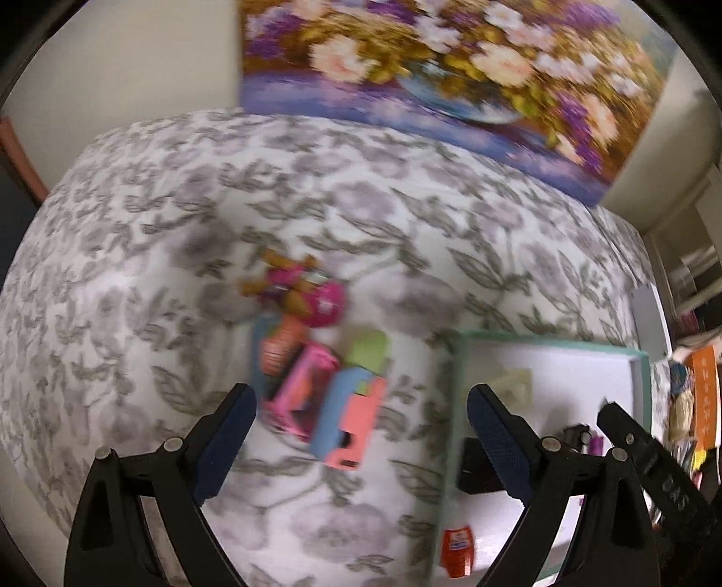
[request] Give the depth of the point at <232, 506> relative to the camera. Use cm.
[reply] approximately 15.8 centimeters
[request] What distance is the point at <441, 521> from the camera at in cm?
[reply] approximately 14.4 centimeters
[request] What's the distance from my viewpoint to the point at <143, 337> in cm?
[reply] approximately 19.8 centimeters
